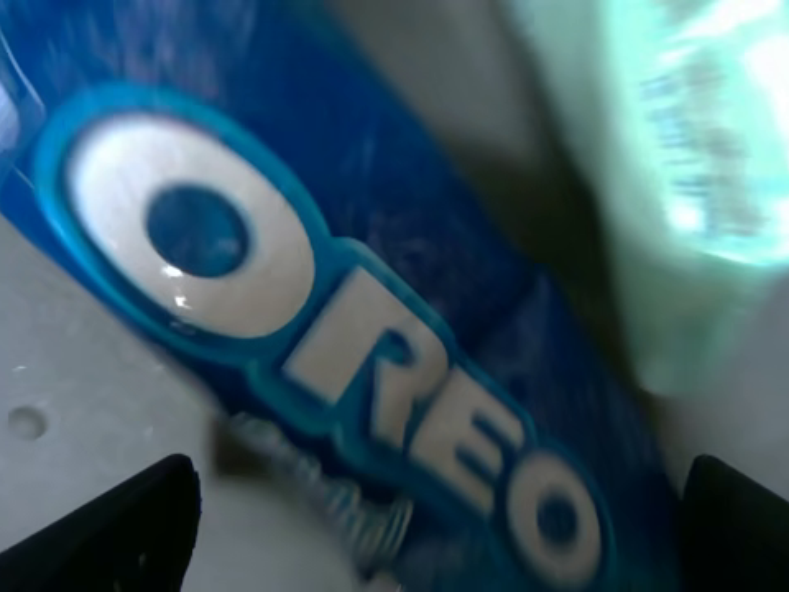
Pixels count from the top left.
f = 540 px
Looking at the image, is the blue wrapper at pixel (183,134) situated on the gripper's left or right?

left

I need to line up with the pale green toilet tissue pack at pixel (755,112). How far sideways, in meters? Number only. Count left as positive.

-0.04

